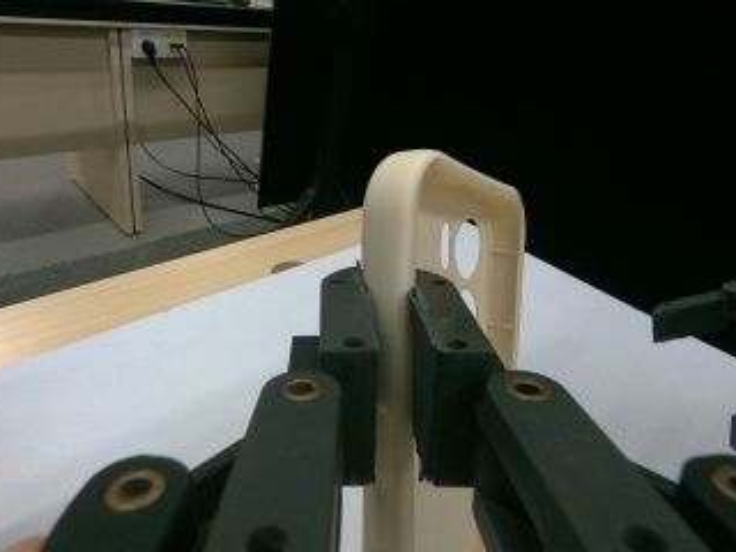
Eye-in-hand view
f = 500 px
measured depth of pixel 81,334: 39.4cm
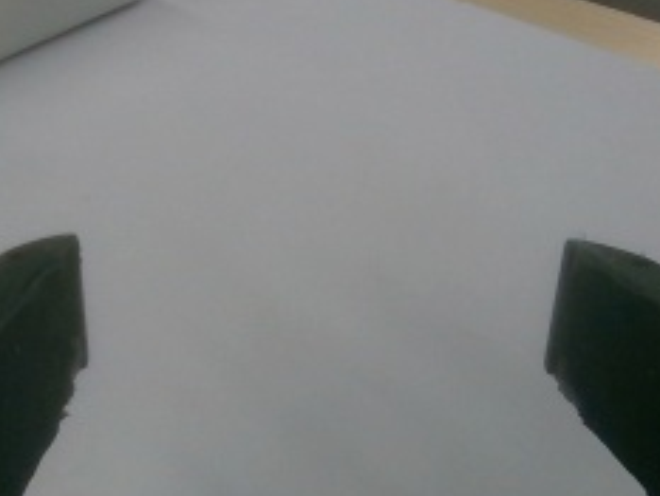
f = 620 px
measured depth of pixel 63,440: 19.4cm
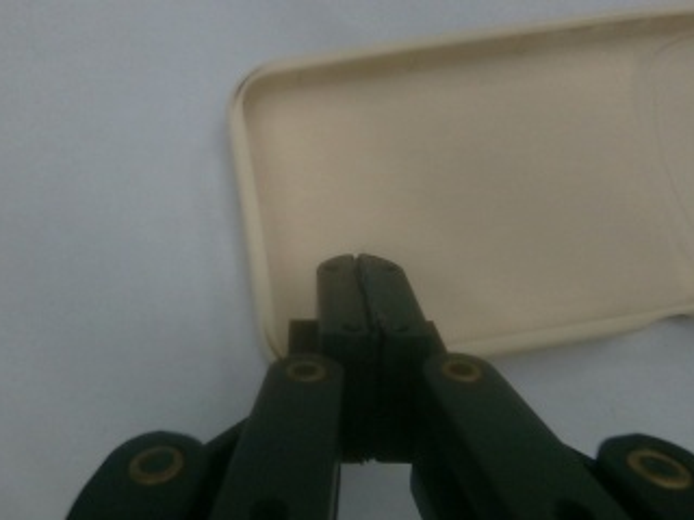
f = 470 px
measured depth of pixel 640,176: 13.4cm
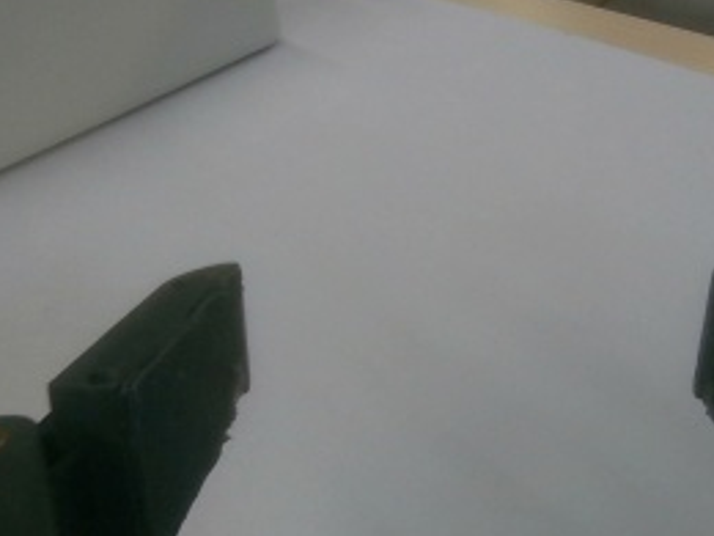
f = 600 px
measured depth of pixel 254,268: 27.9cm
